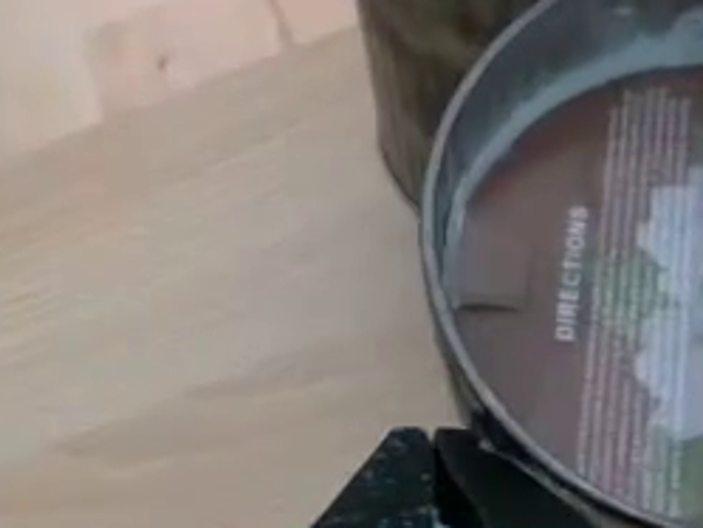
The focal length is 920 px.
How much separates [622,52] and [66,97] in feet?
1.148

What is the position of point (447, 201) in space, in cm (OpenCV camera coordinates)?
(1.1, -0.7, 11.0)

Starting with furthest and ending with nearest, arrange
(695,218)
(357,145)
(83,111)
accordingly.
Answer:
(83,111) > (357,145) > (695,218)

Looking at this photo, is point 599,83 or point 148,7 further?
point 148,7

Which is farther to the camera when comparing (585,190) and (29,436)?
(29,436)

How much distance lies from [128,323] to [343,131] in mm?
66

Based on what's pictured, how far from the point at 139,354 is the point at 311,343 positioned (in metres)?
0.038

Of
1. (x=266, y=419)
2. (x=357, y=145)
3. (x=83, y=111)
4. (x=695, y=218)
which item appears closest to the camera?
(x=695, y=218)

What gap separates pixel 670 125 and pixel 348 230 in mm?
97

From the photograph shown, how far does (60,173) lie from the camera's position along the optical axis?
0.223 meters

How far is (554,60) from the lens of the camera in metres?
0.117

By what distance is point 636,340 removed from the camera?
103 mm

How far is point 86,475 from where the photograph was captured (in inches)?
7.36

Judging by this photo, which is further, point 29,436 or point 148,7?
point 148,7

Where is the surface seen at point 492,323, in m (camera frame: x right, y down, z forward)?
(0.016, 0.007, 0.106)

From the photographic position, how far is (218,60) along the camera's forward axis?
420mm

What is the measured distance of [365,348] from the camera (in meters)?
0.191

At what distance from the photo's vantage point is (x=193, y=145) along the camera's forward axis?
0.222 m

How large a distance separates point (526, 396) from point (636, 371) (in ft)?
0.041

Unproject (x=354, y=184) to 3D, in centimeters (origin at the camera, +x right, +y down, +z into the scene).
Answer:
(0.1, -1.8, 20.9)

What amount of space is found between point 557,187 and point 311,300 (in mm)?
92

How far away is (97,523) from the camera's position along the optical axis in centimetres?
18.2

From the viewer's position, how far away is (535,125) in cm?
11.9
